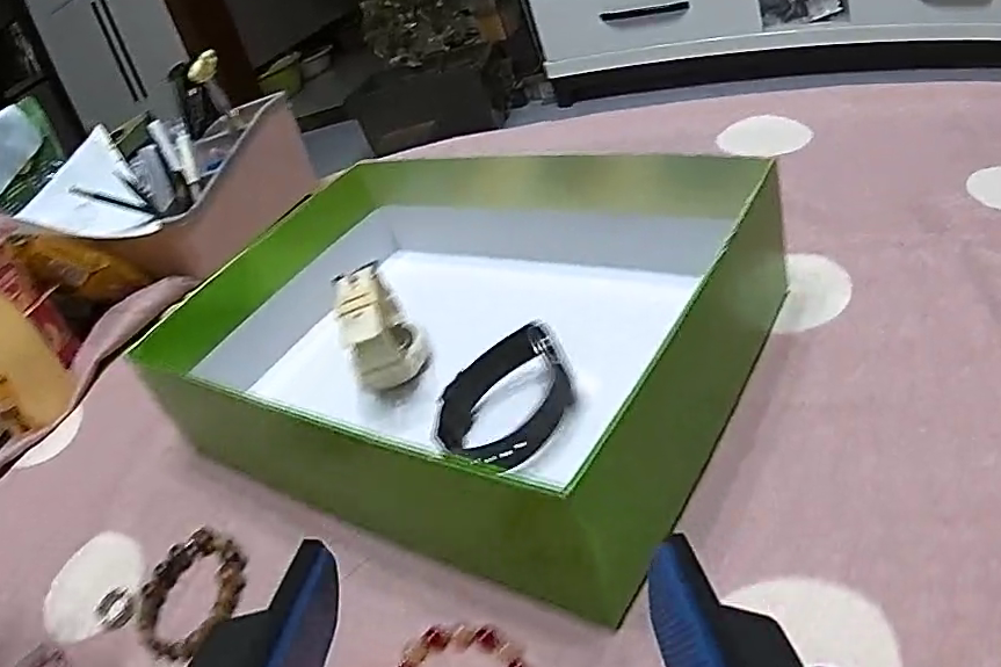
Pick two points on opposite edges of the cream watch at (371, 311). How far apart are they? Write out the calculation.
Real size ≈ 6.4 cm
Endpoints: (354, 271), (404, 387)
Apparent size = √((404 − 354)² + (387 − 271)²) = 126 px
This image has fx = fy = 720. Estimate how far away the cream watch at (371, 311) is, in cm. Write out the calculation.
Depth = focal length × real size ÷ apparent size = 720 × 6.4 ÷ 126 = 36.6 cm
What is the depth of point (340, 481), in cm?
27.1
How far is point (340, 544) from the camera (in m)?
0.298
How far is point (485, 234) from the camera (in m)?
0.434
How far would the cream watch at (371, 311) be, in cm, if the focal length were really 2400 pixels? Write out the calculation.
Depth = focal length × real size ÷ apparent size = 2400 × 6.4 ÷ 126 = 121.9 cm
